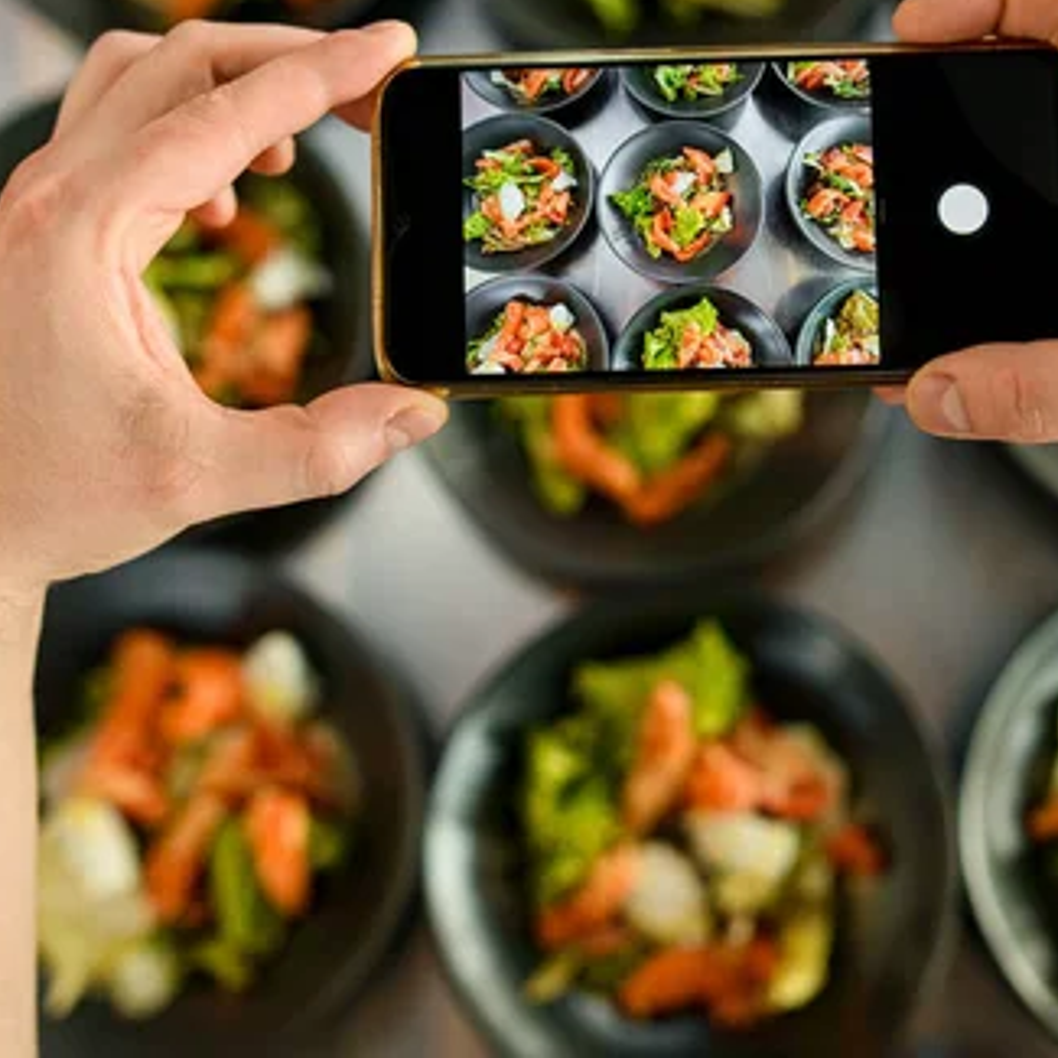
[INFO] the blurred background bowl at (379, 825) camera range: 60 centimeters
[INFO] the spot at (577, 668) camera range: 61 centimeters
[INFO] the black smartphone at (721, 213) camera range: 47 centimeters
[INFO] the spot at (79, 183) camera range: 45 centimeters
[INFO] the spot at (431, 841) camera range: 59 centimeters
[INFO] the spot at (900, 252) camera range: 47 centimeters
